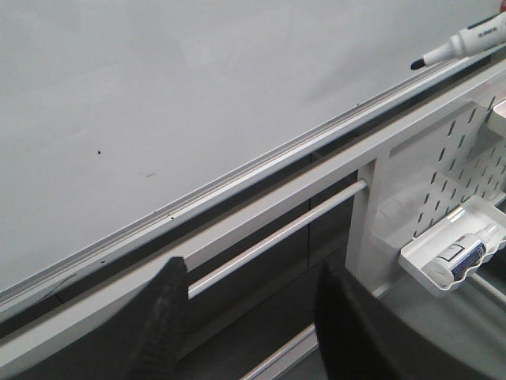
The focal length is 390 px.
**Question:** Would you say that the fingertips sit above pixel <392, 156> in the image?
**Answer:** no

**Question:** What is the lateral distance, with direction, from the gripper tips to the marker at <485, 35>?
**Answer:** 4.4 in right

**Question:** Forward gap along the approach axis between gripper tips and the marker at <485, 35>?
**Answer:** about 3.9 in

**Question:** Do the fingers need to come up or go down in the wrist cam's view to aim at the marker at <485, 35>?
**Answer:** up

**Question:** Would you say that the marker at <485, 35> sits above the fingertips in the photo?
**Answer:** yes

